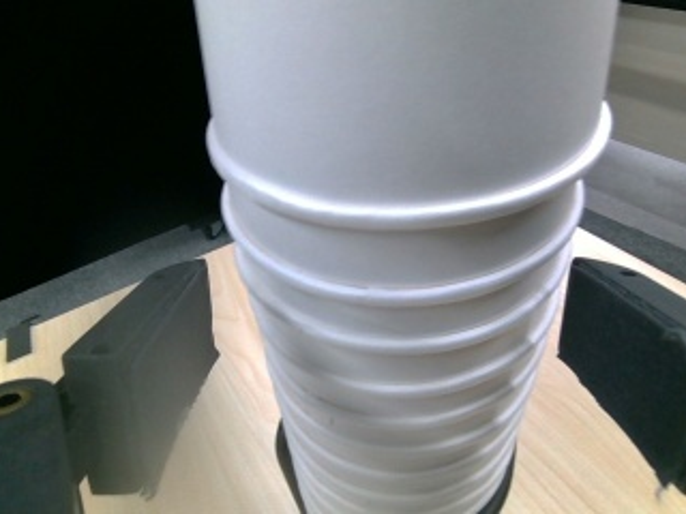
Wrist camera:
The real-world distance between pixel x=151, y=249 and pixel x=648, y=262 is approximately 154.7 cm.
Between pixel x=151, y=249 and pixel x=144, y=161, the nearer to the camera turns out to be pixel x=144, y=161.
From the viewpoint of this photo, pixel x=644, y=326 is 7.5 cm away.
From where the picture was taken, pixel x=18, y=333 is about 44.4 cm away.
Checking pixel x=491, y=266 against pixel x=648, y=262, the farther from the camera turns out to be pixel x=648, y=262.
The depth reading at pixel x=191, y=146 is 122.2 cm.
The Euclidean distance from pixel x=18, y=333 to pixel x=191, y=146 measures 86.3 cm.
